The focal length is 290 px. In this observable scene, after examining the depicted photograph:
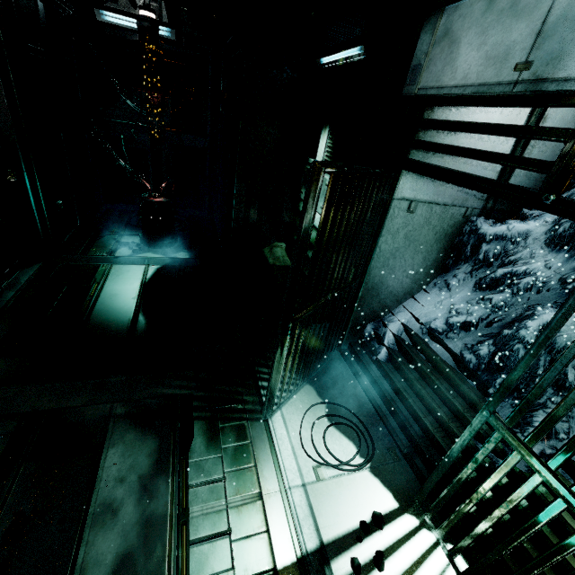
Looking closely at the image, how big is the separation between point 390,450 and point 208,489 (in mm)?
2136

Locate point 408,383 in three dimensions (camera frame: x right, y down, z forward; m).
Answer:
(1.68, 1.33, 4.00)

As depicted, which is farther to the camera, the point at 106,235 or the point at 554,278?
the point at 106,235

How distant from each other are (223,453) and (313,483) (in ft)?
3.32

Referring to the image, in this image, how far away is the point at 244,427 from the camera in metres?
3.45

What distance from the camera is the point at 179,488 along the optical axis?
9.12 ft

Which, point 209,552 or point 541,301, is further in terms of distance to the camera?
point 541,301

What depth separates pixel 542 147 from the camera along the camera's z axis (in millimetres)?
3910

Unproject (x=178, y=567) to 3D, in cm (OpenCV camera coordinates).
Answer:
(-88, 225, 231)

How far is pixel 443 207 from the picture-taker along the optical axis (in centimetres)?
396

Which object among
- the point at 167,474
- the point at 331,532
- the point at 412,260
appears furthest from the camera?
the point at 412,260

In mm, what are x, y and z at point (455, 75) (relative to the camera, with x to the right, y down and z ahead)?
(1420, -1791, 2424)

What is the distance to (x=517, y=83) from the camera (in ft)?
6.47

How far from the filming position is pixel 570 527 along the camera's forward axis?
8.07 ft

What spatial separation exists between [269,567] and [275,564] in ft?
0.16

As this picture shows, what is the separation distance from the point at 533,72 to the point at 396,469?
3.80 meters

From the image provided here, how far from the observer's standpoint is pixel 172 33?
22.9 feet

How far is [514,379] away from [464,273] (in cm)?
252

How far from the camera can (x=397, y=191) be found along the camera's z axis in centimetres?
363

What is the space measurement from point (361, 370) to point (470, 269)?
7.20 ft

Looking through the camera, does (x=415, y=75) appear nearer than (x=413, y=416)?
Yes

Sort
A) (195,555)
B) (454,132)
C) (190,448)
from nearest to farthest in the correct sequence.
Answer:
(195,555), (190,448), (454,132)

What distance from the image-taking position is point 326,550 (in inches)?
101
